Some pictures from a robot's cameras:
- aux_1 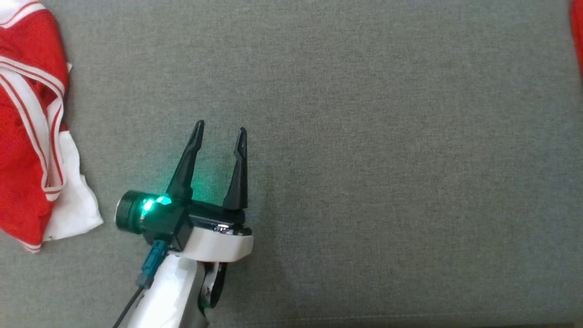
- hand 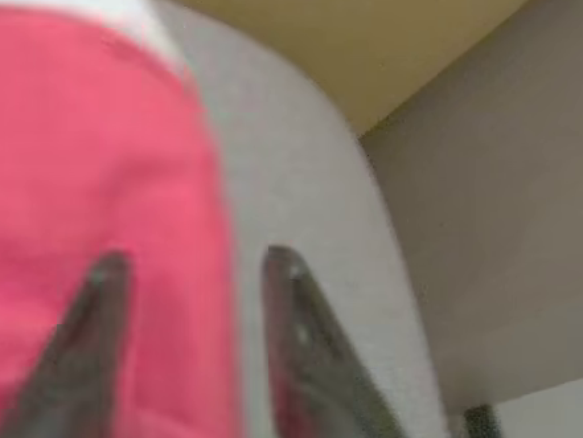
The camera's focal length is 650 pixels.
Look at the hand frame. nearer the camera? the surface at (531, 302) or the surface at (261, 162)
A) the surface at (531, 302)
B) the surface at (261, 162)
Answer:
B) the surface at (261, 162)
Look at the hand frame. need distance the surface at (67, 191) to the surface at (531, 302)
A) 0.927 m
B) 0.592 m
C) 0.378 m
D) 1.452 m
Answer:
C) 0.378 m
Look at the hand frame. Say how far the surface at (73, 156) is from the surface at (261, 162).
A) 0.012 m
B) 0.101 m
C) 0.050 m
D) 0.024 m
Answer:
B) 0.101 m
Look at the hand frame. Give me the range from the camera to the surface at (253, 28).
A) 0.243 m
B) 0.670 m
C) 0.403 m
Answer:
C) 0.403 m
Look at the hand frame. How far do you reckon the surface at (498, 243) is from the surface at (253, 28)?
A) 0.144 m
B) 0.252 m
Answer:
B) 0.252 m
